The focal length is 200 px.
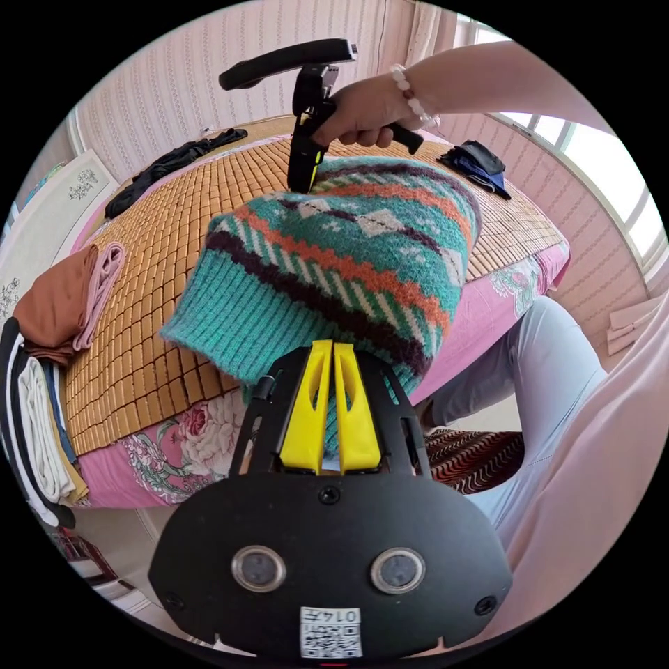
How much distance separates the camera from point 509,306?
0.315 metres

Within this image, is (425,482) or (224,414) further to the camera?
(224,414)

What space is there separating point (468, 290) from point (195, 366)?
0.462m

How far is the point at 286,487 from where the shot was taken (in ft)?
0.155

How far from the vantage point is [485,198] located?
1.593 feet

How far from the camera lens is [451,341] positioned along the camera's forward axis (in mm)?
273

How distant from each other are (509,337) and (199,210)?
2.919 ft

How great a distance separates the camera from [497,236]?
392mm

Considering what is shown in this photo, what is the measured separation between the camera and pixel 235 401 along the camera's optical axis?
22.3 centimetres

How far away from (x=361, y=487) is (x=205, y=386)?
0.816ft

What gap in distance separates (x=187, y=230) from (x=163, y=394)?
37.0 centimetres

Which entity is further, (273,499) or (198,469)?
(198,469)

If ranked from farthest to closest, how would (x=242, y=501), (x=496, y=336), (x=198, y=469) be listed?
(x=496, y=336) → (x=198, y=469) → (x=242, y=501)

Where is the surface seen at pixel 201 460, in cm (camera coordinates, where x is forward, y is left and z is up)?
(19.7, 18.1, -16.0)

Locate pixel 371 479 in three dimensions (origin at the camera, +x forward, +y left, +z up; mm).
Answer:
(50, -10, -41)

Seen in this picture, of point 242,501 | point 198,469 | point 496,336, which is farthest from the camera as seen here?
point 496,336

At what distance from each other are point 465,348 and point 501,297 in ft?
0.568

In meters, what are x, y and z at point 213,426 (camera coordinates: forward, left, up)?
(0.209, 0.158, -0.109)

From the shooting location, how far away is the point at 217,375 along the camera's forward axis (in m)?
0.228

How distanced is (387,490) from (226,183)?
0.737 m

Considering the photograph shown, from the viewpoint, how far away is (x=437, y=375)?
260mm

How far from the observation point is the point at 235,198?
38.6cm

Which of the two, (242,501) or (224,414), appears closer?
(242,501)
